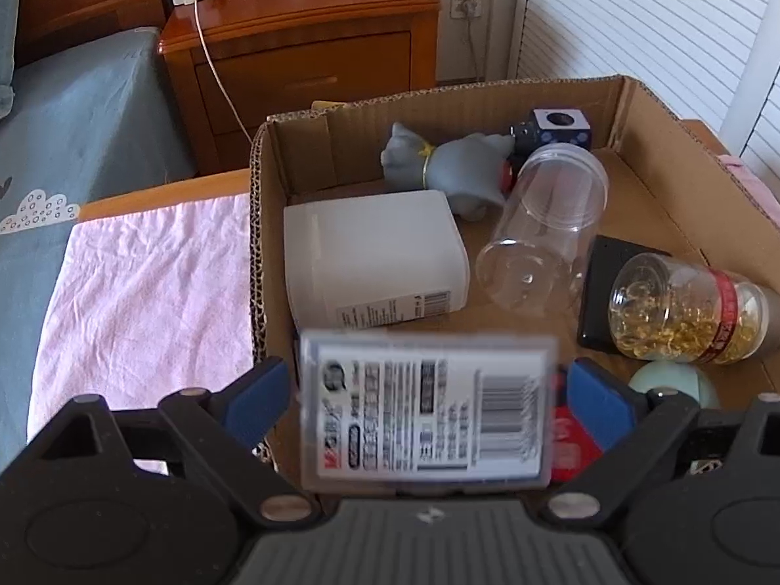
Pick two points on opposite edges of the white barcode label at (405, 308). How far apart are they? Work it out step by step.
Actual span ≈ 5.4 cm
Edge pixels: (337, 321), (449, 300)
Apparent span = √((449 - 337)² + (321 - 300)²) = 114 px
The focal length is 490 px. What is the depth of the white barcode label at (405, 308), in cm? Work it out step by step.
Distance from the camera = focal length × actual span / apparent span = 490 × 5.4 / 114 = 23.2 cm
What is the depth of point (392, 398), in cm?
13.5
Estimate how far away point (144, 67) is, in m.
0.660
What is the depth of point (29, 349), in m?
0.325
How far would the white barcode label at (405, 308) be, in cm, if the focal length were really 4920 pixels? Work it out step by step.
Distance from the camera = focal length × actual span / apparent span = 4920 × 5.4 / 114 = 233.1 cm
